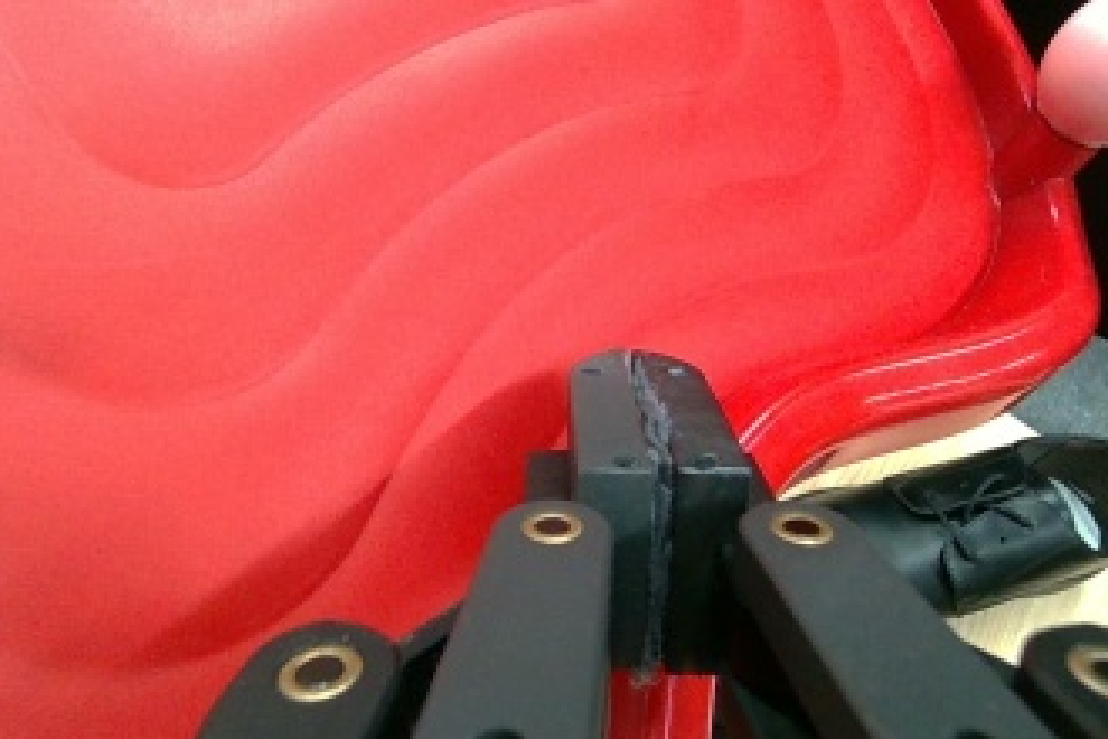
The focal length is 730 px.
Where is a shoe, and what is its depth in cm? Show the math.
Position in the image: (998, 525)
Edges: (975, 456), (1010, 596)
Size in the image = √((1010 - 975)² + (596 - 456)²) = 144 px
Real size ≈ 7.8 cm
Depth = focal length × real size / size in the image = 730 × 7.8 / 144 = 39.5 cm
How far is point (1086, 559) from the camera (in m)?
0.40
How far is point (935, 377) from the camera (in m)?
0.13
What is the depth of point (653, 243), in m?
0.12
